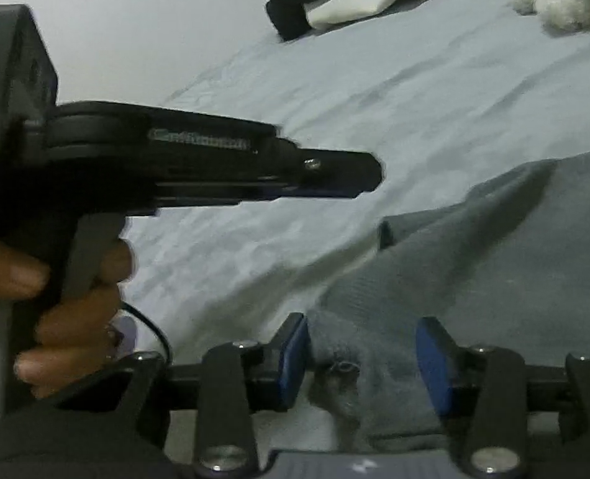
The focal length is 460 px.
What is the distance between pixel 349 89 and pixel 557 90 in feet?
0.58

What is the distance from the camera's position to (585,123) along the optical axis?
0.547 ft

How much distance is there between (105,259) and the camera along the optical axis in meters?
0.19

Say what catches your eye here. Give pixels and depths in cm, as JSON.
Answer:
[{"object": "bed", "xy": [420, 76], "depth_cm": 29.2}]

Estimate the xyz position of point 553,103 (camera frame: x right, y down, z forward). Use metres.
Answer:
(0.123, -0.065, 0.190)

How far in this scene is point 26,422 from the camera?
0.06 metres

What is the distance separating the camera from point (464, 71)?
0.863 ft

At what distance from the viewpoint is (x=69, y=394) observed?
2.95 inches

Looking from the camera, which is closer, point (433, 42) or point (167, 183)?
point (167, 183)

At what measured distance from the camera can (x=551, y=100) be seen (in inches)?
7.57

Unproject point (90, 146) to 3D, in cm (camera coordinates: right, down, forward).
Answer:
(-6.8, -2.9, 13.8)

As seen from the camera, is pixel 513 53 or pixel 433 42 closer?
pixel 513 53

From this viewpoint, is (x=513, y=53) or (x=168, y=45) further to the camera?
(x=168, y=45)

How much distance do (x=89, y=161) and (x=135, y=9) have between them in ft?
4.98

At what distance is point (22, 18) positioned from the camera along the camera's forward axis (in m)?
0.16

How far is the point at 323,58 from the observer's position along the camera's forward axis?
0.45m

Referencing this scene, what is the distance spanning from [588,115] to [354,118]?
0.521 feet

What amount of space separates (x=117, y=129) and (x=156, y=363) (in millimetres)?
85
